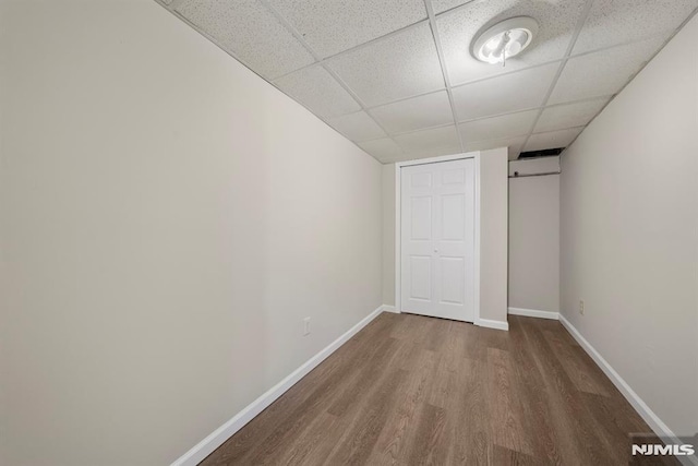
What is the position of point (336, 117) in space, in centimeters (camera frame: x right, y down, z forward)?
(-12, -112, 235)

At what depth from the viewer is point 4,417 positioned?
0.78 metres

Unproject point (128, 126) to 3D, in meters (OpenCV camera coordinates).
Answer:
(-0.98, -0.47, 1.08)

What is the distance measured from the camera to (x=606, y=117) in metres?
2.10

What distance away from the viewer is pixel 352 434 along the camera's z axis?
1.52 metres

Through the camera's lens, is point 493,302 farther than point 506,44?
Yes

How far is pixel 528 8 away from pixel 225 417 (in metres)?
2.78

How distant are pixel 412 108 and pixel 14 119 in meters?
2.29

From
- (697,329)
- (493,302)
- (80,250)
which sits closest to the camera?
(80,250)

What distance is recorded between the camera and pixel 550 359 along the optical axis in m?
2.37

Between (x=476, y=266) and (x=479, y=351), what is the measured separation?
45.8 inches

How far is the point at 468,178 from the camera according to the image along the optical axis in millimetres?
3357

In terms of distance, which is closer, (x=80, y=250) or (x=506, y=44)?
(x=80, y=250)

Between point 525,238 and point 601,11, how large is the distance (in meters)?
3.04

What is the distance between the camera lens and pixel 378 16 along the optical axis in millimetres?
1256

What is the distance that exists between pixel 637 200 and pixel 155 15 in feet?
10.2

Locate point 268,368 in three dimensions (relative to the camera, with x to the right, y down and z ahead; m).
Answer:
(-0.59, 1.00, 1.80)

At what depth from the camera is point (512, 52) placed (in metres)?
1.42

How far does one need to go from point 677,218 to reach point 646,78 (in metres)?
0.97

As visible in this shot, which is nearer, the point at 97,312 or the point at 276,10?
the point at 97,312

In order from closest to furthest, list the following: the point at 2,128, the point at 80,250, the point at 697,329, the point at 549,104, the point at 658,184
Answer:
the point at 2,128
the point at 80,250
the point at 697,329
the point at 658,184
the point at 549,104

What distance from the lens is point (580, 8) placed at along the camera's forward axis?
1191 mm

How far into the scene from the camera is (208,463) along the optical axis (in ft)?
4.37
